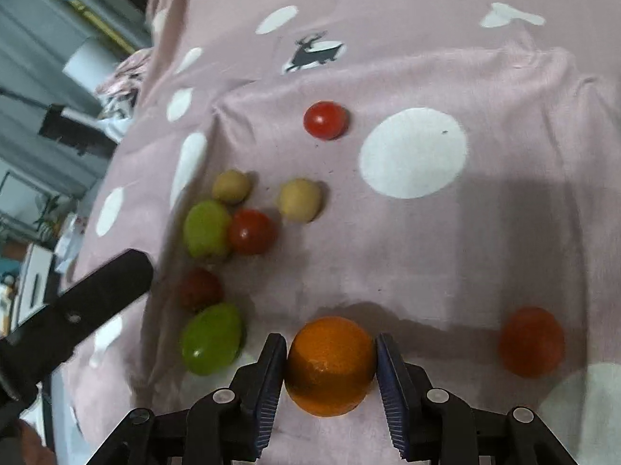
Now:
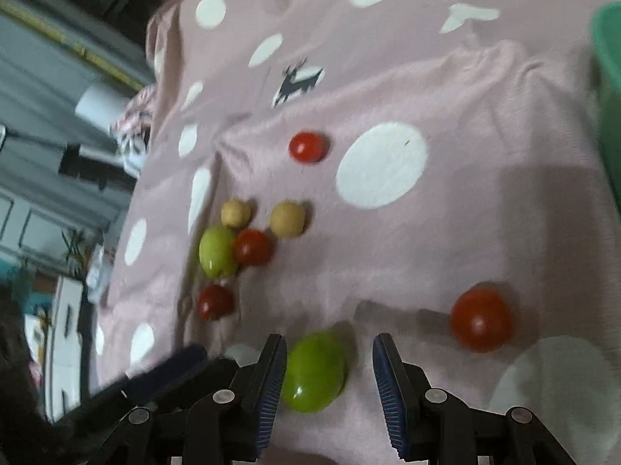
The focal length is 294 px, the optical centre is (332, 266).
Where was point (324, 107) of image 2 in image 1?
[349, 80]
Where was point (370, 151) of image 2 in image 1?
[401, 135]
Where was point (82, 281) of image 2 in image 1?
[52, 250]
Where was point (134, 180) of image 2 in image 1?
[115, 145]
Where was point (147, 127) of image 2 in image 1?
[135, 89]
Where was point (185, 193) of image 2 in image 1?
[171, 160]
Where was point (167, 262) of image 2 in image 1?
[144, 237]
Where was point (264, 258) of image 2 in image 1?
[264, 244]
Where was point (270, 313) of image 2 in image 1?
[269, 310]
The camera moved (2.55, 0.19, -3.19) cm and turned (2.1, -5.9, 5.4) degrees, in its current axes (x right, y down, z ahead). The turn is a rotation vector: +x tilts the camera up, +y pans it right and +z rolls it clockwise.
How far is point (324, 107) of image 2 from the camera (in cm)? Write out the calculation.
Match in image 1: (349, 80)
Lens distortion: too large to triangulate
Estimated depth ≈ 20.7 cm
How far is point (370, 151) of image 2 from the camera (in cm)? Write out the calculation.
Match in image 1: (401, 135)
Lens distortion: too large to triangulate
Estimated depth ≈ 19.9 cm
